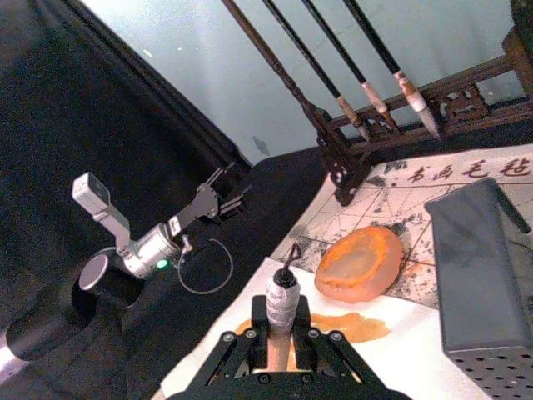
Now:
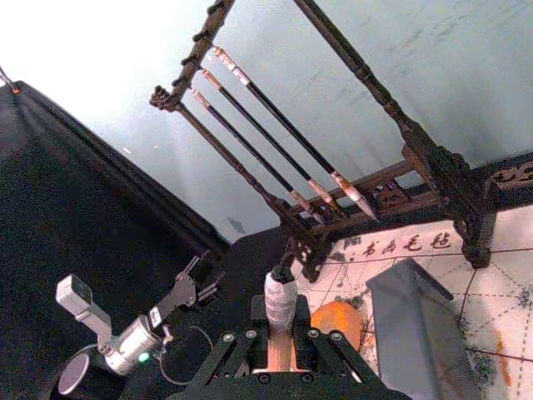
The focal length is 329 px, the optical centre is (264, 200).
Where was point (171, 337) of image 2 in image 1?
[190, 248]
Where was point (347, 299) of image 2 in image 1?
[386, 225]
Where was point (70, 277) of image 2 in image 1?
[86, 174]
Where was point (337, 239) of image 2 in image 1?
[377, 163]
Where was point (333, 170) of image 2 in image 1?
[398, 69]
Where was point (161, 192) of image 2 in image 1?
[183, 103]
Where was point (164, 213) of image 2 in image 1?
[185, 127]
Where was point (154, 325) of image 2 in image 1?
[173, 234]
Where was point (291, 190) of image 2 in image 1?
[337, 96]
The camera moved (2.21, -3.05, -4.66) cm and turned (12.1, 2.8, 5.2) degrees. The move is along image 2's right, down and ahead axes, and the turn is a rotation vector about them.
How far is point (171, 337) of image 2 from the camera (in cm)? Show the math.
Match in image 1: (190, 248)
Lens distortion: small
Without the rotation = (190, 248) rotated by (-12.1, -2.8, -5.2) degrees = (176, 331)
Shift in y = 331 − 337 = -6 px, too small to triangulate
Estimated depth ≈ 50.6 cm
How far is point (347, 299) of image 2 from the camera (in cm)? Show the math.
Match in image 1: (386, 225)
Lens distortion: small
Without the rotation = (386, 225) rotated by (-12.1, -2.8, -5.2) degrees = (377, 285)
Shift in x = 377 − 347 = 30 px
Pixels from centre = 377 − 264 = 113 px
Depth = (focal length × move right − pixels from centre × move ahead) ÷ shift = (329 × 2.21 − 113 × (-4.66)) ÷ 30 = (727.09 − (-526.58)) ÷ 30 = 1253.67 ÷ 30 = 41.8 cm
